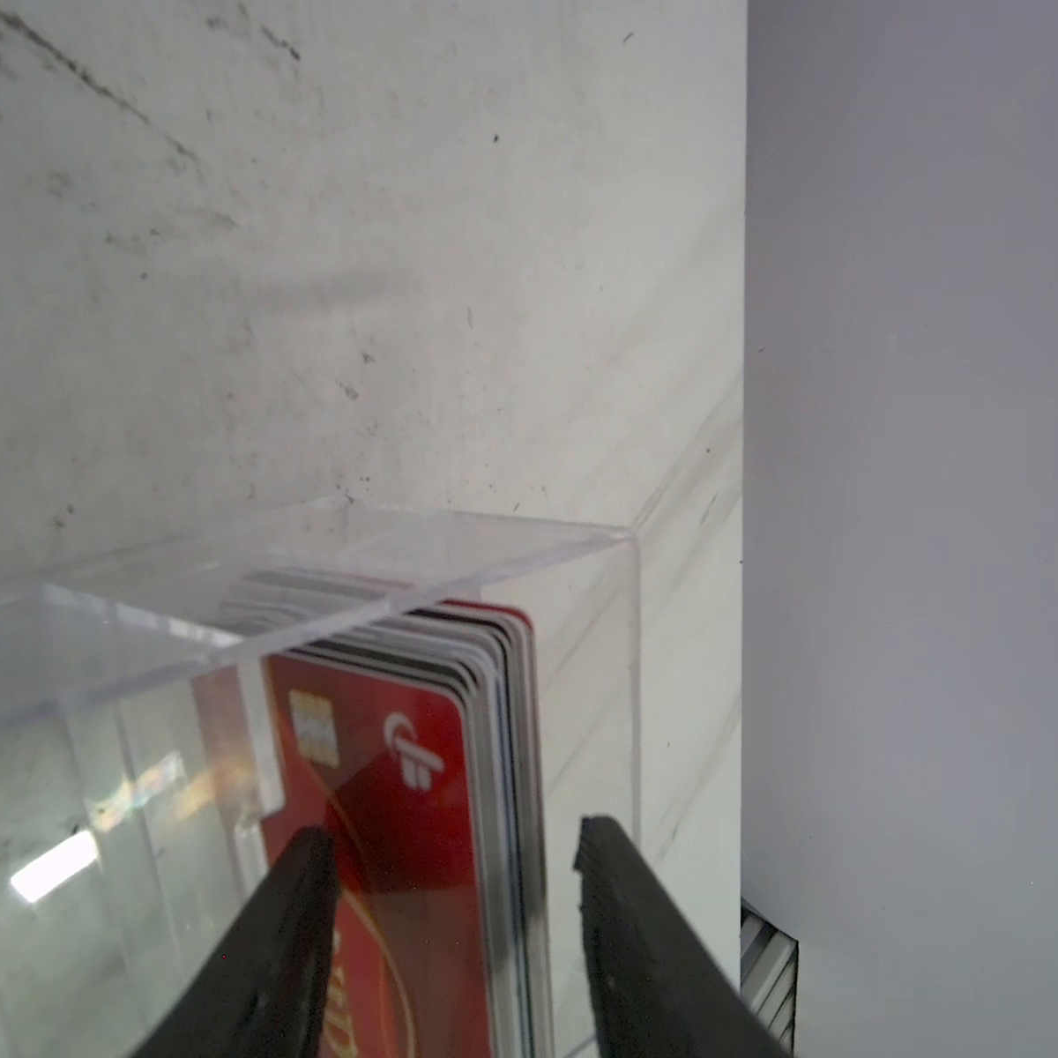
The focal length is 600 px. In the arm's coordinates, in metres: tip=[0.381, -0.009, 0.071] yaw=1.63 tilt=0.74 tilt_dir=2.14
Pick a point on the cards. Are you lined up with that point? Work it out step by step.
Cards: at (403, 778)
Going straight down, the gripper lands at: (454, 857)
Offset right in the picture ≈ -0.006 m
Offset up in the picture ≈ 0.013 m
Picture right, in the arm's axes = (cos(yaw), sin(yaw)) = (cos(1.63), sin(1.63)) = (-0.059, 0.998)
Picture up, in the arm's axes = (-sin(yaw), cos(yaw)) = (-0.998, -0.059)
Move = offset right × picture right + offset up × picture up = -0.006 × (-0.059, 0.998) + 0.013 × (-0.998, -0.059) = (-0.013, -0.007) m
New position = tip + move = (0.381, -0.009) + (-0.013, -0.007) = (0.368, -0.016) m
Distance to move = √((-0.013)² + (-0.007)²) = 0.015 m
Lined up (within 0.02 m)? 0.015 < 0.02, so yes
